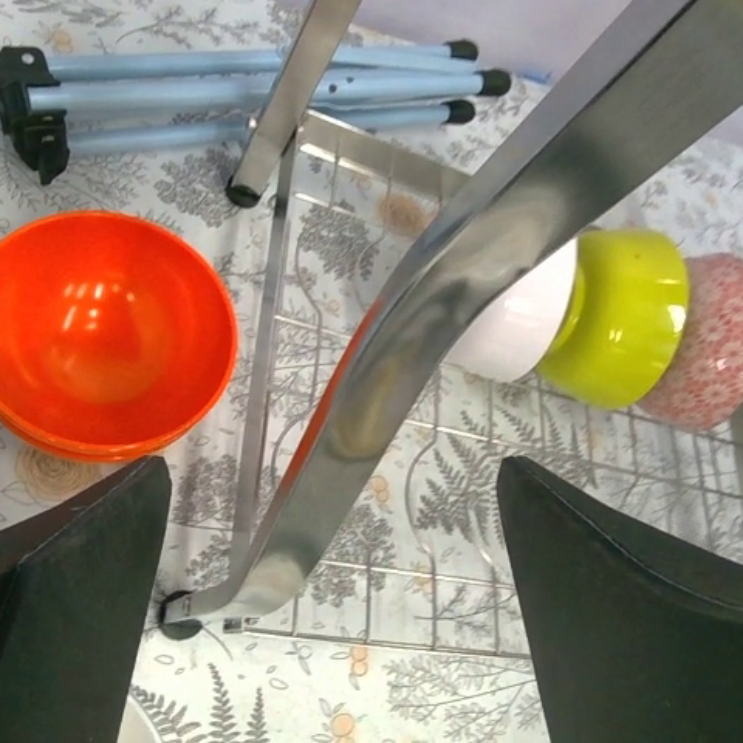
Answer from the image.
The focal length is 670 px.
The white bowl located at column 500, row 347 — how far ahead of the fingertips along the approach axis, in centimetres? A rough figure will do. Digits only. 15
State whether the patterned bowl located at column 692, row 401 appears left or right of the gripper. right
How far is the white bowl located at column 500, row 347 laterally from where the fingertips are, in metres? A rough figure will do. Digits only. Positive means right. 0.08
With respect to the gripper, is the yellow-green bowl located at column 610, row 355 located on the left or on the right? right
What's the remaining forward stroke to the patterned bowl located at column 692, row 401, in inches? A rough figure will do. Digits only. 6
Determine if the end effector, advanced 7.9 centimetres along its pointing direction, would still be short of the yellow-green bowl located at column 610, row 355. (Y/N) Y
